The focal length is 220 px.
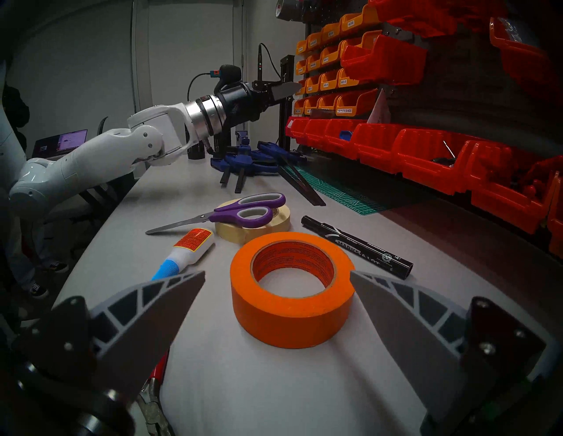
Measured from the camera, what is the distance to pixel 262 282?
0.22 m

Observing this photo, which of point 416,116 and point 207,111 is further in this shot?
point 416,116

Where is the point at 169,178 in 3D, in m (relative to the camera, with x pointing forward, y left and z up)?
(0.567, 0.298, 0.102)

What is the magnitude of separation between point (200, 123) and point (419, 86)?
1.541ft

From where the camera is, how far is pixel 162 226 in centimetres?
32.7

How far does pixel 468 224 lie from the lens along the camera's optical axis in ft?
1.18

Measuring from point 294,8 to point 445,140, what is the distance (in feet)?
2.41

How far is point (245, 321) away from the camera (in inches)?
6.48

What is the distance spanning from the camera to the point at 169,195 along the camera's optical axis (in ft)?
1.48

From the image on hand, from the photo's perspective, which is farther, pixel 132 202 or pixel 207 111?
pixel 132 202

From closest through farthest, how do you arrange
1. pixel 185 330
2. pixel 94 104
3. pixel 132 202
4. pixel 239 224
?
pixel 185 330 → pixel 239 224 → pixel 132 202 → pixel 94 104

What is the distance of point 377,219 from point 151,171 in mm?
661

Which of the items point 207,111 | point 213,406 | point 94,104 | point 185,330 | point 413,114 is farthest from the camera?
point 94,104

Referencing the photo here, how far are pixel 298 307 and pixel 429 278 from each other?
18.1 centimetres

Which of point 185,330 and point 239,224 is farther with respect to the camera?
point 239,224

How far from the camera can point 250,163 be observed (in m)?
0.59

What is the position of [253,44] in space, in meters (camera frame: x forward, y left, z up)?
(1.812, 0.226, 1.613)

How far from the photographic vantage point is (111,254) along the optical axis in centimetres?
25.4

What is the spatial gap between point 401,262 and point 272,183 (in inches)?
14.52

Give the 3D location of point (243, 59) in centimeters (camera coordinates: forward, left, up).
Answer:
(204.6, 36.0, 162.8)

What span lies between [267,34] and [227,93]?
1624 mm

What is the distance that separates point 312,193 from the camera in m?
0.45

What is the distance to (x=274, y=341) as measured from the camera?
155 millimetres
